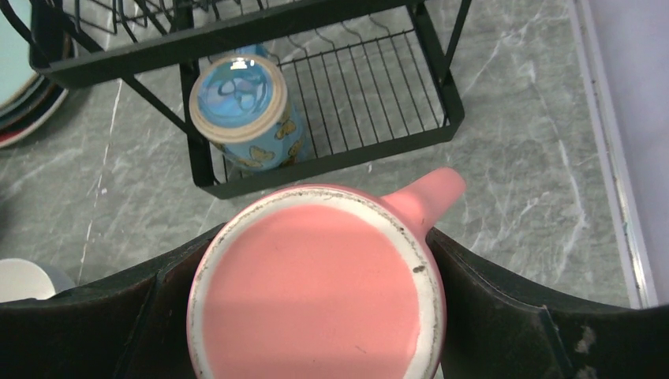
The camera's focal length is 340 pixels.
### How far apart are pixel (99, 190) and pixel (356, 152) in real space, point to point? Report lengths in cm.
About 32 centimetres

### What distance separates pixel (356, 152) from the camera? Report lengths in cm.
About 38 centimetres

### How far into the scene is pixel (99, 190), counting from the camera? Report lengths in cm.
About 42 centimetres

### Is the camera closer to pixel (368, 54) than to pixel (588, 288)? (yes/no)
No

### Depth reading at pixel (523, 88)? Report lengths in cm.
About 42 centimetres

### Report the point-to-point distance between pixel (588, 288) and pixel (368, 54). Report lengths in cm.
About 37 centimetres

